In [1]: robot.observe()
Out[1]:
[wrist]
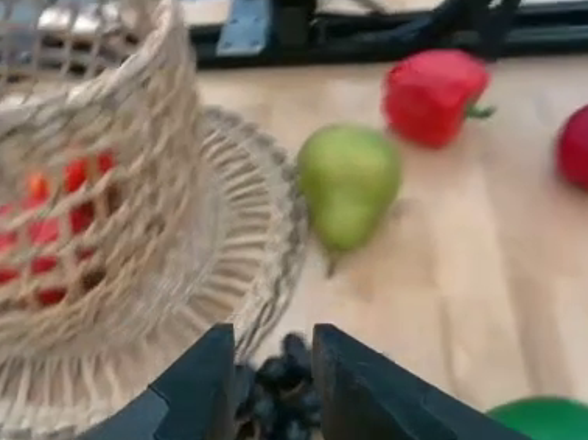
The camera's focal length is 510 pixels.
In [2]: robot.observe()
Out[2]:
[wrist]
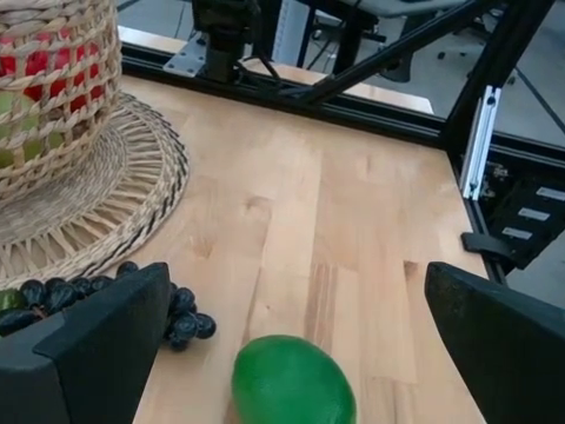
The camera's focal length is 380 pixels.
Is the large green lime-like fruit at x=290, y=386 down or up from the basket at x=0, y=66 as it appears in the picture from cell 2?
down
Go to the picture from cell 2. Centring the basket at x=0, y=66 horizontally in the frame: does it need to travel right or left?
right
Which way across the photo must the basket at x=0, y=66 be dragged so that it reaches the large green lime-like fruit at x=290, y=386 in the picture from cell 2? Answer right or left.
right
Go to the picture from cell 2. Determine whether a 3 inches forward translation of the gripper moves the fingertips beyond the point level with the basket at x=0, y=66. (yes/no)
No
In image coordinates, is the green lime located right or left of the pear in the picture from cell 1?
right
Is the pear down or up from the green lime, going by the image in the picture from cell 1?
up
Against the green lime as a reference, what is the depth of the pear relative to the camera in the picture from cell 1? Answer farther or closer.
farther
